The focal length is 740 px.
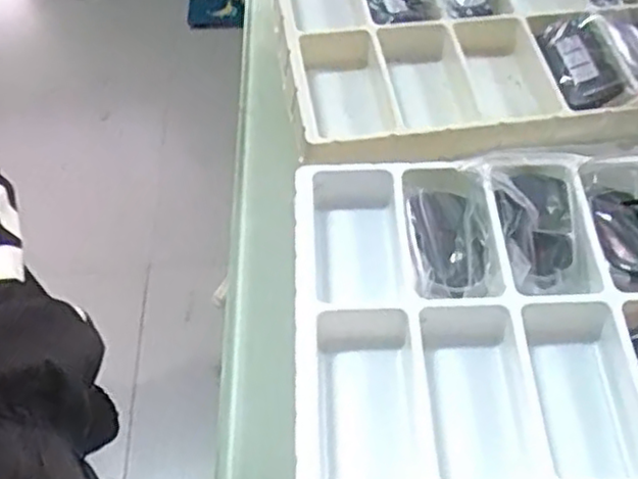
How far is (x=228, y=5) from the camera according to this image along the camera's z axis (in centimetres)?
192.0

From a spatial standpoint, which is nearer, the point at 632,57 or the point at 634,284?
the point at 634,284

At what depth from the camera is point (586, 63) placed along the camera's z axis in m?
0.424

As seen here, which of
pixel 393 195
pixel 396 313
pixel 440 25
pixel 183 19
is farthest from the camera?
pixel 183 19

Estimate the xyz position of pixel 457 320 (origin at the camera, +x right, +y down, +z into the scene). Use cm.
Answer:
(6.5, 3.8, 34.1)

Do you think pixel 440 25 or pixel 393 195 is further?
pixel 440 25

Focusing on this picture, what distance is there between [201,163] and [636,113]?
5.299 ft

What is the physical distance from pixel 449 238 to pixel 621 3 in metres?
0.213

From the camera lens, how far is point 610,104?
15.82 inches

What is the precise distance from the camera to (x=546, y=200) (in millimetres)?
376

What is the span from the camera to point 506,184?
37.6 cm

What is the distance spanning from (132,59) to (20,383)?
1.866 meters

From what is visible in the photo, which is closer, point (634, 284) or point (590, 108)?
point (634, 284)

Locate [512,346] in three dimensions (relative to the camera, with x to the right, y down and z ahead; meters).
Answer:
(0.091, 0.050, 0.340)

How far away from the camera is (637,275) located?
349 millimetres

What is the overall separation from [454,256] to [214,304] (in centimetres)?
116.3

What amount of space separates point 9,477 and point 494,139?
28.8 centimetres

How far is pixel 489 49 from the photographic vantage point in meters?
0.462

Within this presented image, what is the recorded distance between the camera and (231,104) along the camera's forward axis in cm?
186.8

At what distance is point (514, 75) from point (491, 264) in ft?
0.470

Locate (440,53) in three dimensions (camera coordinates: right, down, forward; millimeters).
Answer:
(74, -113, 445)

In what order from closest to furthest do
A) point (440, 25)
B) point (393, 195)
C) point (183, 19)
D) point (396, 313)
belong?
point (396, 313), point (393, 195), point (440, 25), point (183, 19)

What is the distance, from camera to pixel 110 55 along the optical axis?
6.567 feet
